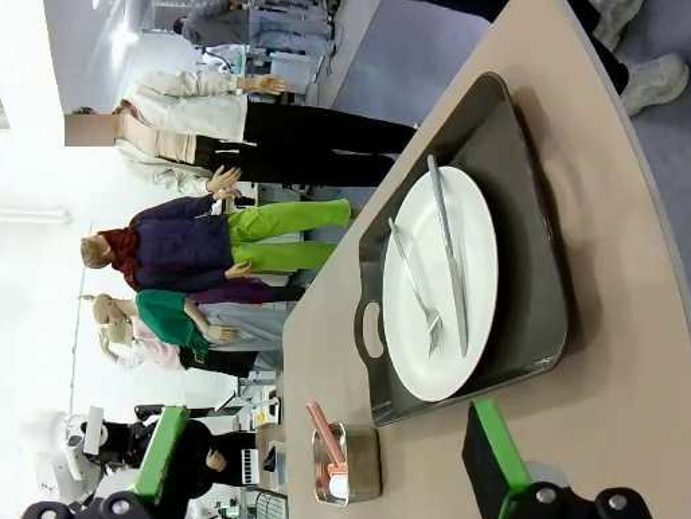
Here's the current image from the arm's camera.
Estimate the distance between the camera and point 444,70.
A. 364 cm
B. 1057 cm
C. 620 cm
D. 214 cm
D
distance camera point 73,293
A. 817 cm
B. 435 cm
B
Give me the depth of point 647,67.
A. 59 cm
B. 104 cm
C. 181 cm
D. 317 cm
B
Q: distance between point 102,453 and point 444,70?
A. 208 cm
B. 128 cm
A
